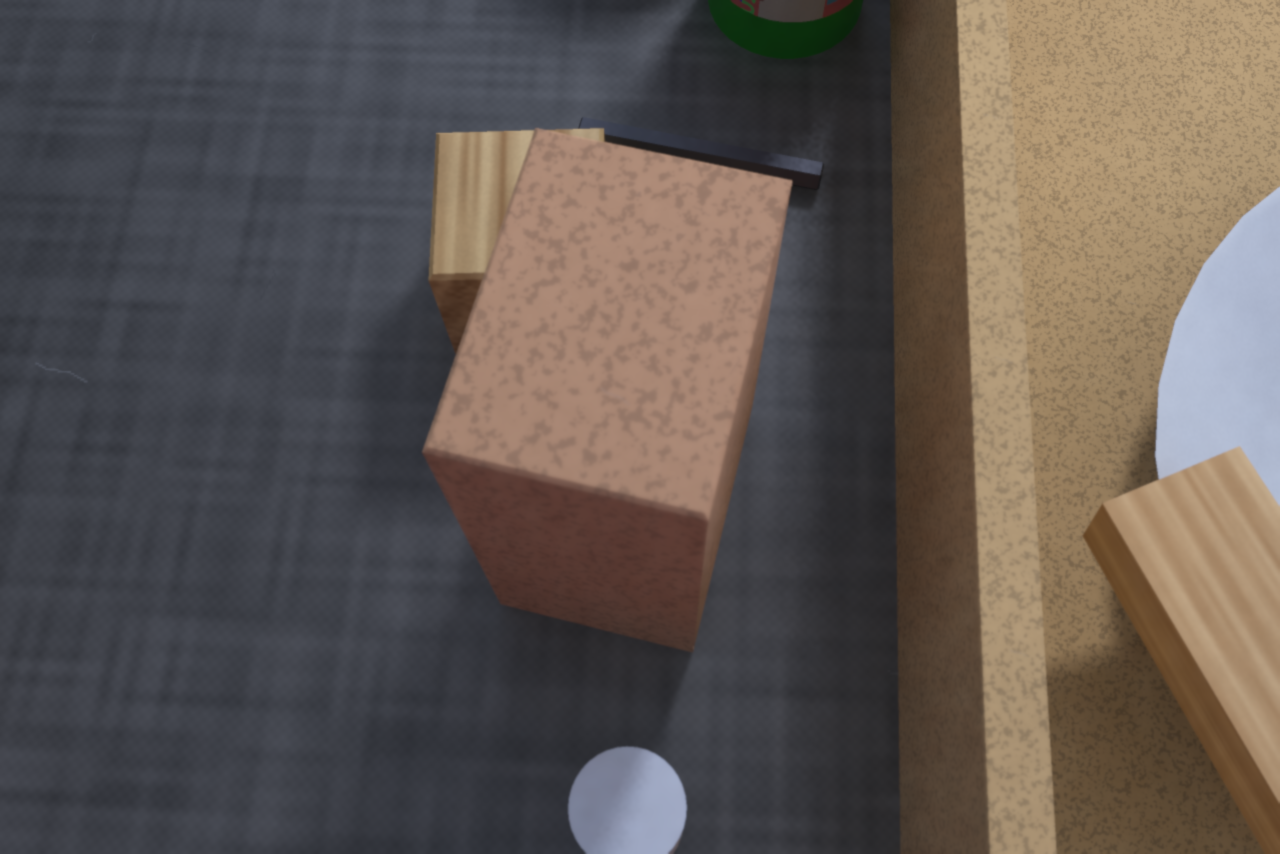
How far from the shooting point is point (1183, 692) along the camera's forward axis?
23.6 centimetres

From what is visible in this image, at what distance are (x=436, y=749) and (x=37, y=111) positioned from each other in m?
0.21

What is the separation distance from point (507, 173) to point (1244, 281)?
0.572 feet

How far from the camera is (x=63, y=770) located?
265mm

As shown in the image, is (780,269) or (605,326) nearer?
(605,326)

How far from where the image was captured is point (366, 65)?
13.29 inches

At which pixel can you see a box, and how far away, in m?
(610, 383), 0.190 m

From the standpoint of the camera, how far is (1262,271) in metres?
0.28

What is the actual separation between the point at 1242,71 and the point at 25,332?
0.33 meters

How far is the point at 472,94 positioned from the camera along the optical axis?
33.3cm

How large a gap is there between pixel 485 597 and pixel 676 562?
8.5 centimetres

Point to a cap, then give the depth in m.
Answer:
(627, 804), 0.230 m

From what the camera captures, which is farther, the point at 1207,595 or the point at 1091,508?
the point at 1091,508

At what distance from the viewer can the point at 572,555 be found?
22.1 centimetres

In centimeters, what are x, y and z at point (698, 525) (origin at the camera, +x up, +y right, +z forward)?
(-1.5, 0.9, 18.5)

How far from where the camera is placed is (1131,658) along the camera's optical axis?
0.27m

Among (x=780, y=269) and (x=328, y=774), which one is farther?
(x=780, y=269)

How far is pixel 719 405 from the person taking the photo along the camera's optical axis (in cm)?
18.8

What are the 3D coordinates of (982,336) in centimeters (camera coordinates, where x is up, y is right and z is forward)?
(1.7, 6.3, 21.9)
